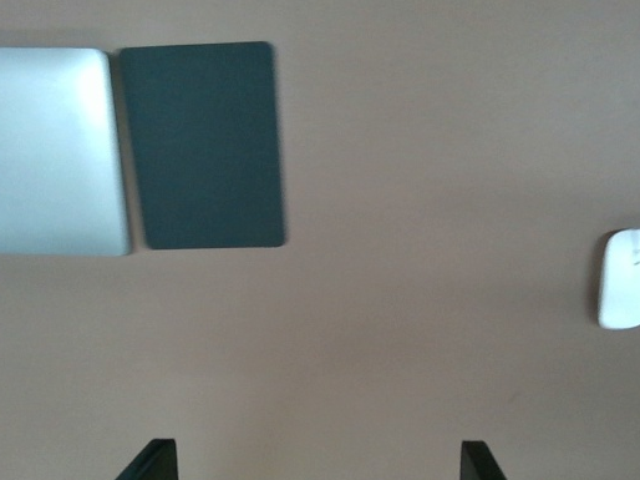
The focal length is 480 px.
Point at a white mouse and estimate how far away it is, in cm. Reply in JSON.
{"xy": [631, 284], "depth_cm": 51.4}
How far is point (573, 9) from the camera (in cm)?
45.9
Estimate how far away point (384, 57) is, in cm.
47.6
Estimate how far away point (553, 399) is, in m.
0.581
